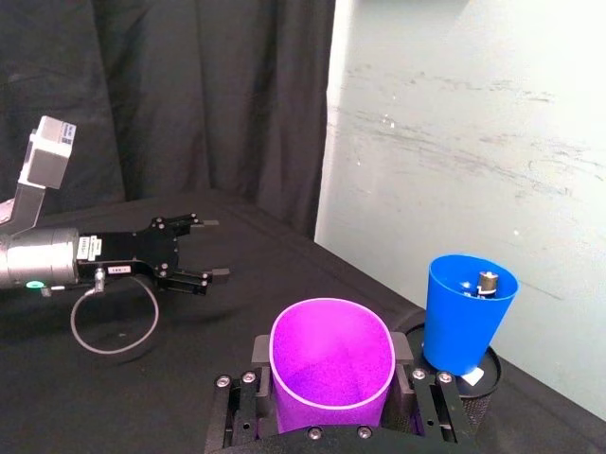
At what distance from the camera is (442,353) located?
0.950 feet

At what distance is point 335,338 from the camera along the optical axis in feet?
0.549

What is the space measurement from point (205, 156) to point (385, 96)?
0.438 m

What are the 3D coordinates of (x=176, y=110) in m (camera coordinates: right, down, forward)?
(-0.269, -0.252, 0.796)

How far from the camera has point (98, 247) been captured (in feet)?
1.249

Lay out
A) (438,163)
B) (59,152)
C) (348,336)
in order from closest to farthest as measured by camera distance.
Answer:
1. (348,336)
2. (59,152)
3. (438,163)

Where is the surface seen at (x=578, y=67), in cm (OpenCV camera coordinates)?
(42.3, -24.6, 56.8)

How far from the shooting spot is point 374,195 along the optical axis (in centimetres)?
94.5

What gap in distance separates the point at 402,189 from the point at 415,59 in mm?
281

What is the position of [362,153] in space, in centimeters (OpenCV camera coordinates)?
(15.2, -18.7, 94.4)

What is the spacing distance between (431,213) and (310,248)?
31.8 cm

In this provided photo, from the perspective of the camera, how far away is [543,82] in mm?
605

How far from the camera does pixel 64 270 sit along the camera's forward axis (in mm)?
359

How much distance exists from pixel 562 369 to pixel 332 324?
74.0cm

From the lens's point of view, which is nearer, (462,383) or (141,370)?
(462,383)

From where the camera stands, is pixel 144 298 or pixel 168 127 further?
pixel 168 127

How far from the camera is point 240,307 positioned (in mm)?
510

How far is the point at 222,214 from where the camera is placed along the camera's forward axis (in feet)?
2.586

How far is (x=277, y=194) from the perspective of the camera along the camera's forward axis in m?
1.008

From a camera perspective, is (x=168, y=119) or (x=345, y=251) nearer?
(x=168, y=119)

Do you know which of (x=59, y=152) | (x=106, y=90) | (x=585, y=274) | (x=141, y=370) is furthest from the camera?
(x=106, y=90)

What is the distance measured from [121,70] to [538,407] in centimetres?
83.7

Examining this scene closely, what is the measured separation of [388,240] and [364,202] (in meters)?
0.118
